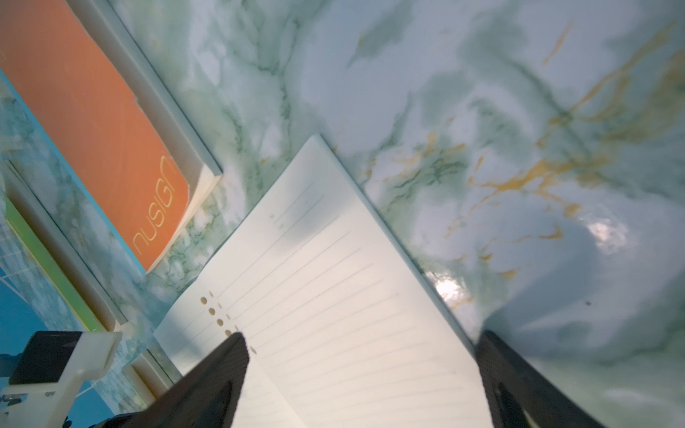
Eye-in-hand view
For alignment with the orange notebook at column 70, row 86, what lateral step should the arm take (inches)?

7.0 inches left

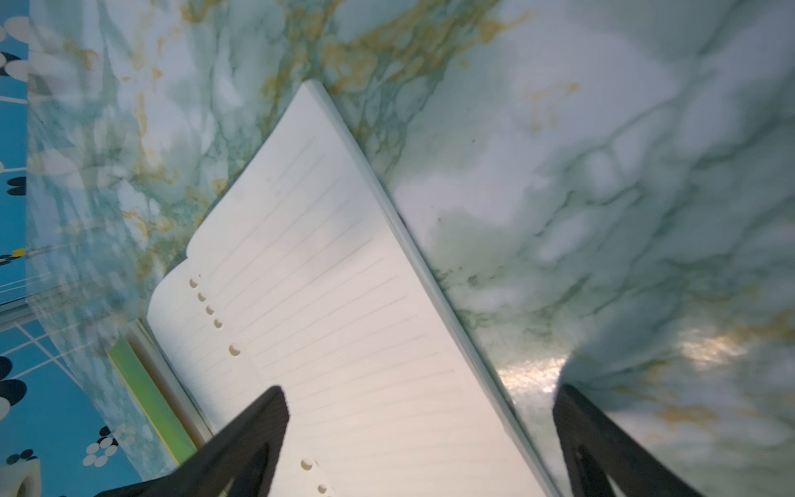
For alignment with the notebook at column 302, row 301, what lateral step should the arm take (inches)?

2.2 inches left

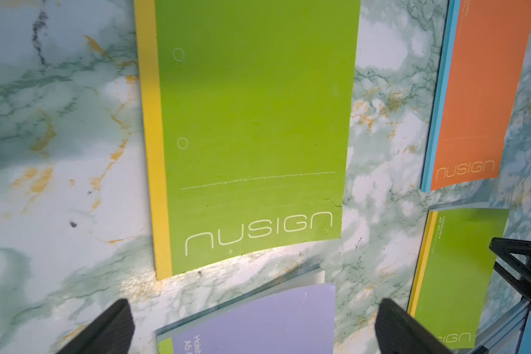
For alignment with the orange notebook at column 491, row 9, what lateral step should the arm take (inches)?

10.4 inches right

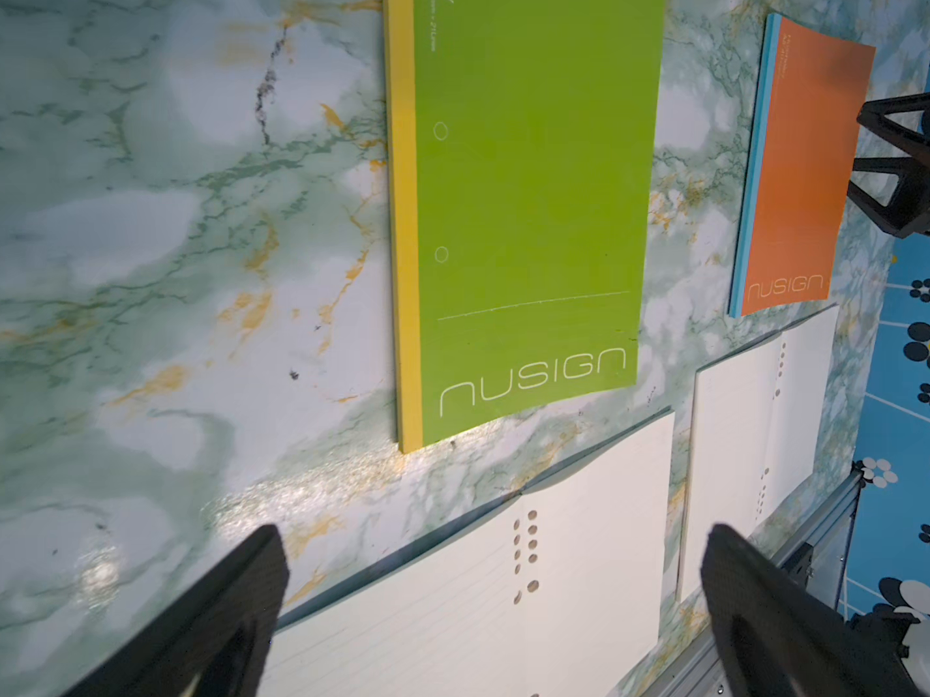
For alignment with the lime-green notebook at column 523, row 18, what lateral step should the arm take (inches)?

0.7 inches right

